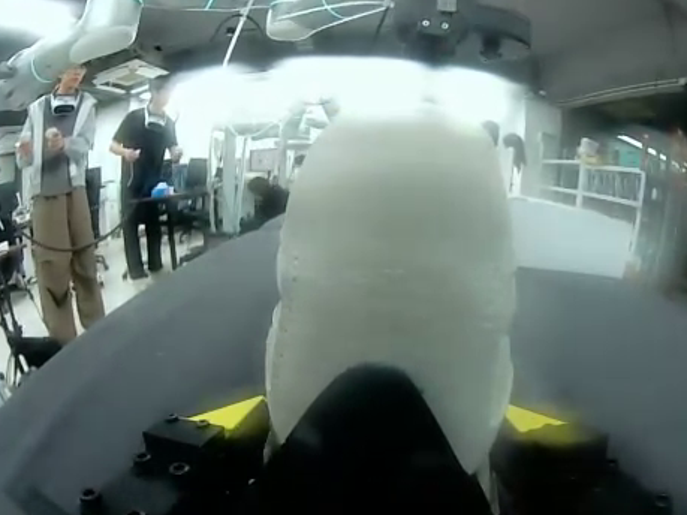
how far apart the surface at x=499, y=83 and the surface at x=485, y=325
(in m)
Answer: Close to 5.122 m.
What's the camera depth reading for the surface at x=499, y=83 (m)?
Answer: I'd say 3.819 m.
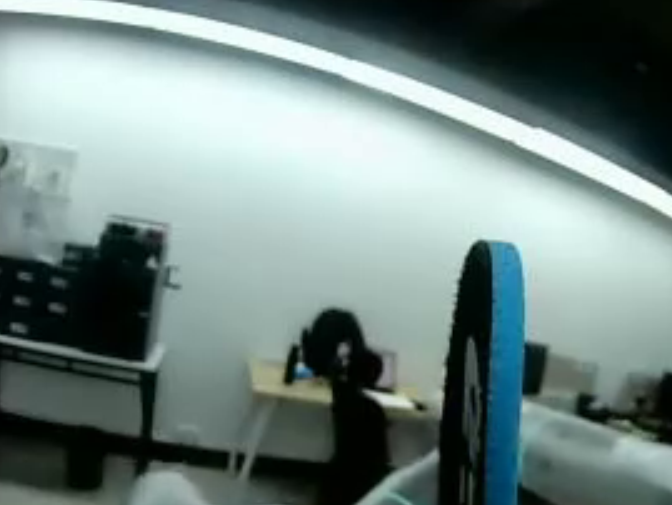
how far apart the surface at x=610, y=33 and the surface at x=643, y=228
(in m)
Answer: Close to 1.677 m.
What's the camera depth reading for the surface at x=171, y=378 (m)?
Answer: I'd say 3.037 m.
